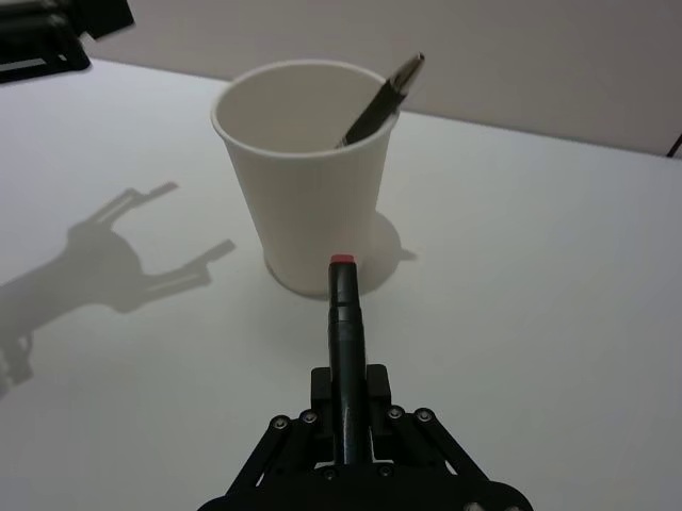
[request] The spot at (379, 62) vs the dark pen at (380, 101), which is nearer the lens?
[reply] the dark pen at (380, 101)
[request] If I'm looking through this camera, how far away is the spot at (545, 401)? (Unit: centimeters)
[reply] 22.1cm
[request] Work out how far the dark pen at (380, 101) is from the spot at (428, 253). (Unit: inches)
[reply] 5.2in
